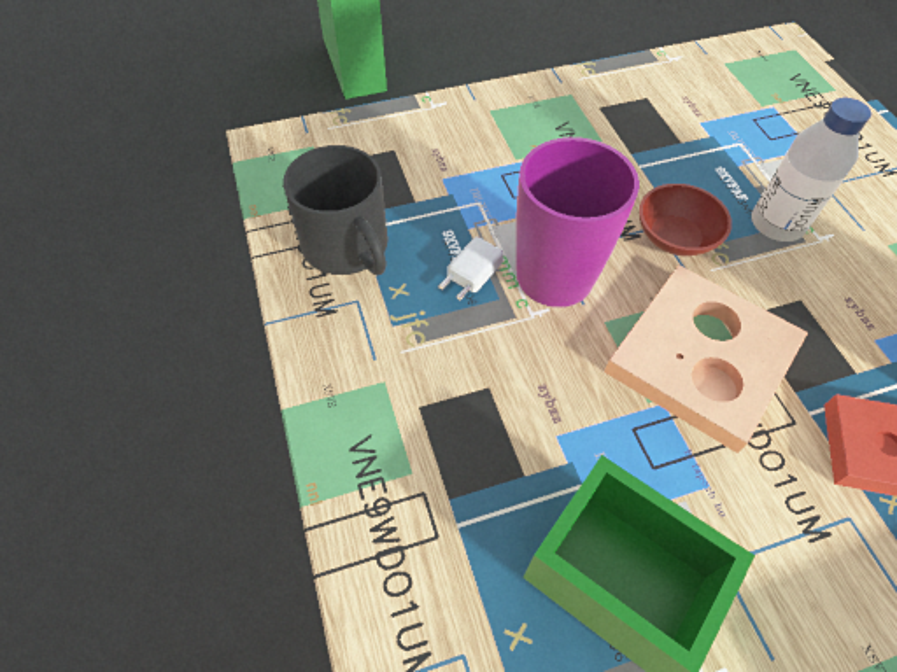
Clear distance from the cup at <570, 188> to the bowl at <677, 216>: 1.9 inches
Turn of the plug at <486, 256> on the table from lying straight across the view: 54 deg
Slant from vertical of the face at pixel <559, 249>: 4 deg
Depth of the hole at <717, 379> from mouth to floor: 0.5 inches
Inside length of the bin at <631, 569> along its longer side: 3.5 inches
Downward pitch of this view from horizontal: 57 deg
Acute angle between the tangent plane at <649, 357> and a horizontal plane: 0 deg
